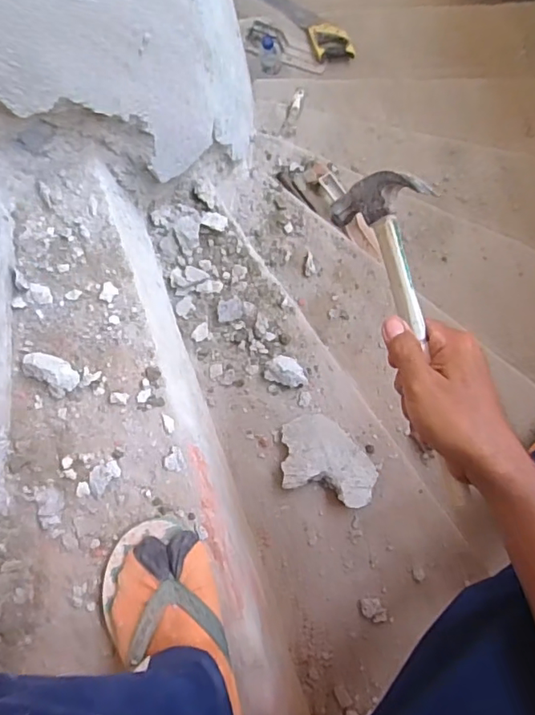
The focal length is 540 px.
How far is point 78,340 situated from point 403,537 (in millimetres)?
473

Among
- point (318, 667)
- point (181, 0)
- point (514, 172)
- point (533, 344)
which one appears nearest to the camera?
point (181, 0)

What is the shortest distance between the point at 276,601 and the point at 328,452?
0.205 meters

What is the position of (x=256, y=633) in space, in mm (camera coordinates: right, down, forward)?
(-12, 288, 552)

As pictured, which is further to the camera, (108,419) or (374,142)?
(374,142)

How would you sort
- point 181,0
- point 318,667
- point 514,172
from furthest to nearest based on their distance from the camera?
point 514,172
point 318,667
point 181,0

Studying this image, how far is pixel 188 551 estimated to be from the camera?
515 millimetres

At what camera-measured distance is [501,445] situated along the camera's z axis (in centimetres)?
36.6

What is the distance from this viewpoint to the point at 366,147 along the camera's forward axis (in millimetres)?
1288

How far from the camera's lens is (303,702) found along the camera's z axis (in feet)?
2.219

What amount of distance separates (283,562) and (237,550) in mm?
150

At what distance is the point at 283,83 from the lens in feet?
4.689

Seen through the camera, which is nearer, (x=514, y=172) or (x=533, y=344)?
(x=533, y=344)

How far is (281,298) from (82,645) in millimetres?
470

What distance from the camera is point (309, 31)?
1.655 m

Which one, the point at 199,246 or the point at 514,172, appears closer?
the point at 199,246

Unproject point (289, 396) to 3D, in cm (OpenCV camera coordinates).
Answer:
(3.0, 5.3, 73.4)

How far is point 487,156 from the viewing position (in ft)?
4.126

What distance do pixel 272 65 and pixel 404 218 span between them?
733mm

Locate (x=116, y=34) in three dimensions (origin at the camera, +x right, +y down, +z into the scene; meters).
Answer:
(-0.128, -0.274, 0.470)

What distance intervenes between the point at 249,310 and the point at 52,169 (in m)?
0.291

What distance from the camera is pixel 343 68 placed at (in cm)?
168.5

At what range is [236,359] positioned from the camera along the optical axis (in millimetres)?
745
